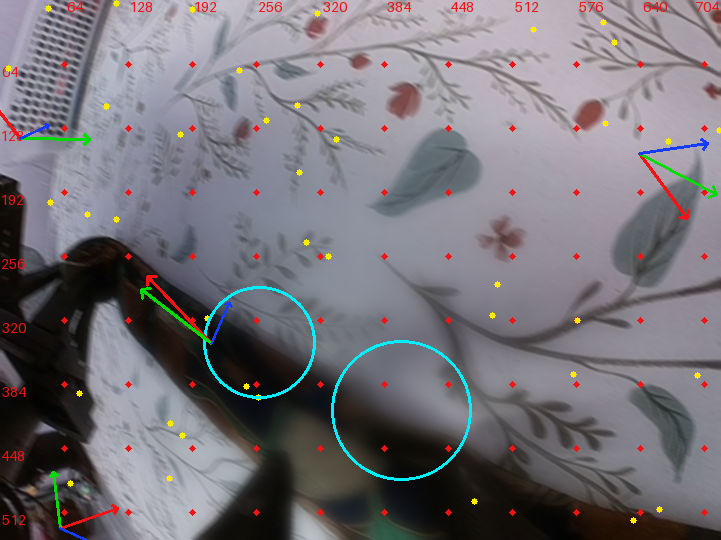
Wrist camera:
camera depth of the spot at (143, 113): 22 cm
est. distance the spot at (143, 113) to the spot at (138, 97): 3 cm
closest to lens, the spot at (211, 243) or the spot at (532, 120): the spot at (532, 120)
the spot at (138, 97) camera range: 23 cm
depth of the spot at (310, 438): 12 cm
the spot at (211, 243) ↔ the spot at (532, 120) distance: 14 cm
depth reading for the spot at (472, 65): 9 cm
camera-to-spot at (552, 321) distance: 8 cm
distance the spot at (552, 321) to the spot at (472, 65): 7 cm
